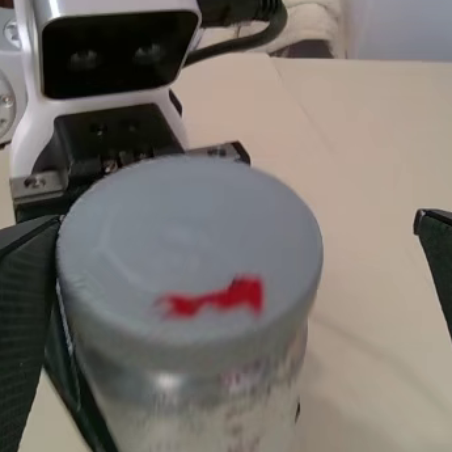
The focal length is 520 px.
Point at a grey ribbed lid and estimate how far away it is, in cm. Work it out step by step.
Pixel: (173, 246)
Opposite edges: (56, 257), (319, 271)
Span in pixels = √((319 - 56)² + (271 - 257)²) = 263 px
Actual span ≈ 4.6 cm
Depth = focal length × actual span / span in pixels = 520 × 4.6 / 263 = 9.1 cm
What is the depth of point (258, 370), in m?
0.09
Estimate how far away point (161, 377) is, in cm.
8.4
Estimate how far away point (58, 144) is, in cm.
15.9
